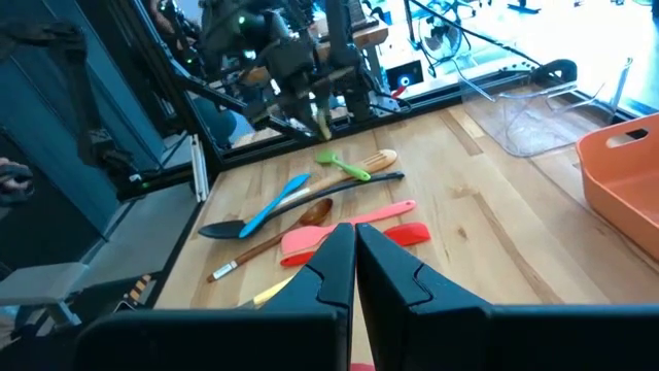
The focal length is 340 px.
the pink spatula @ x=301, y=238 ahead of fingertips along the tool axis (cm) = 34.7
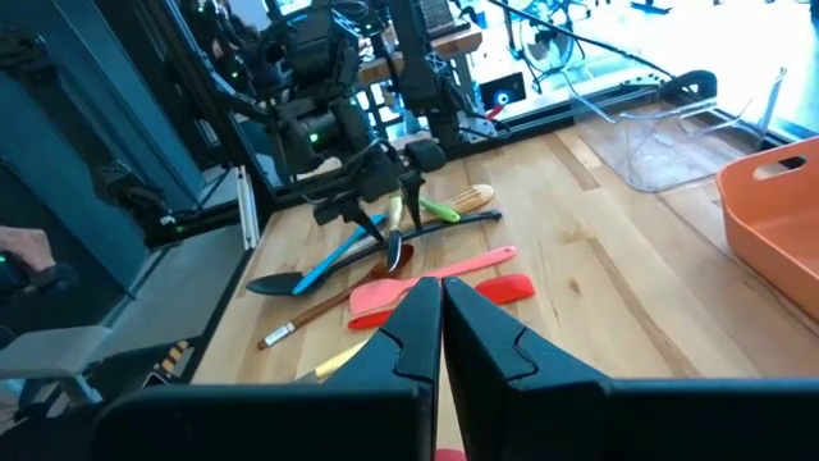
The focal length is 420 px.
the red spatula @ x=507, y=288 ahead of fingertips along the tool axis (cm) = 29.9
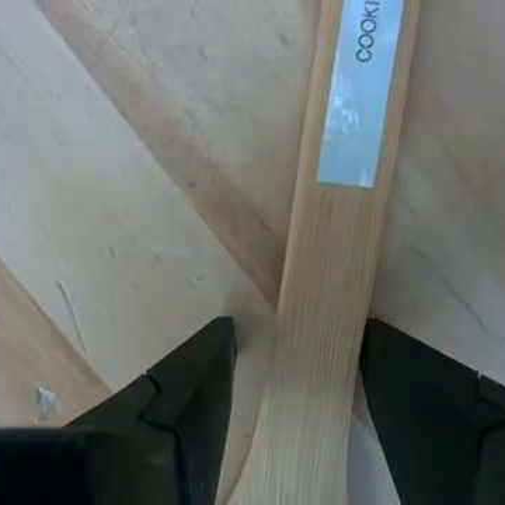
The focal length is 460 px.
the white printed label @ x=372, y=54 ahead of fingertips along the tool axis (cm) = 0.6
